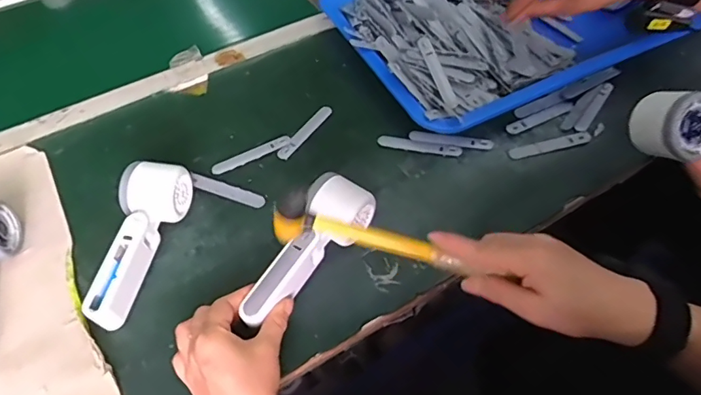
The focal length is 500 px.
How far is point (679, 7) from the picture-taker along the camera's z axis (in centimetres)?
60.6

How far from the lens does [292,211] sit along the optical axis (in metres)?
0.370

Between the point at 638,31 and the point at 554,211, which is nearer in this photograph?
the point at 554,211

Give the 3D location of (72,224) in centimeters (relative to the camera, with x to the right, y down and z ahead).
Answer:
(-29.7, 2.9, 53.5)

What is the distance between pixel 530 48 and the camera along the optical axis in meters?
0.656

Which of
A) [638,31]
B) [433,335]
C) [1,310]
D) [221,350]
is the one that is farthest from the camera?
[433,335]

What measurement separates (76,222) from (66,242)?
0.092 feet

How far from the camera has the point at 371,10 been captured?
0.674m

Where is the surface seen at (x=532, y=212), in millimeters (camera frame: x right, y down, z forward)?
(193, 16, 531)

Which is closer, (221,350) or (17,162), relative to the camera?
(221,350)

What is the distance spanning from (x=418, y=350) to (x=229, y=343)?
1.423ft

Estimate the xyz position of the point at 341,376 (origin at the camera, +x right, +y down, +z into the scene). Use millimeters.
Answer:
(-14, 281, 786)

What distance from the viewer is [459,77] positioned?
0.588m

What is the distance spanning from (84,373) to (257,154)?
11.05 inches

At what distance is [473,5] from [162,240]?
506mm

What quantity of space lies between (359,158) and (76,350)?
0.341 metres

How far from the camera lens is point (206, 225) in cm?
52.9

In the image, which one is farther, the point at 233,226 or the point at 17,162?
the point at 17,162

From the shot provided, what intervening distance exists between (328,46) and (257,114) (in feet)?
0.503

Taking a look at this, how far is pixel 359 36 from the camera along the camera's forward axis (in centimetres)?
65.1

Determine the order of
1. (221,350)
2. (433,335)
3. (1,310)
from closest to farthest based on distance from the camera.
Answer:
(221,350) < (1,310) < (433,335)

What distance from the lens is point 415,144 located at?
582 mm

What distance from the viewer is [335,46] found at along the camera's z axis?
69.7 cm
